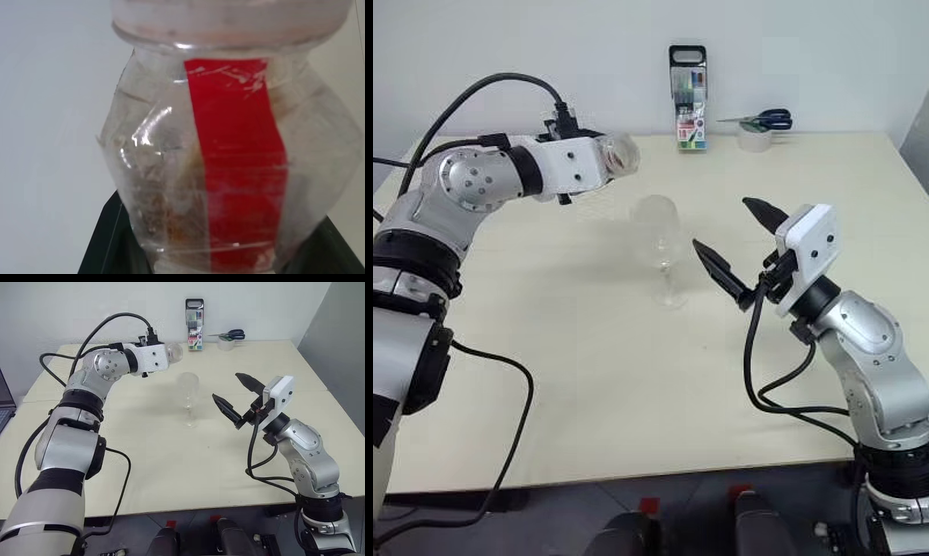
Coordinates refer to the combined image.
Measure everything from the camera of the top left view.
* **estimated depth of the spot at pixel (x=107, y=248):** 57 millimeters.
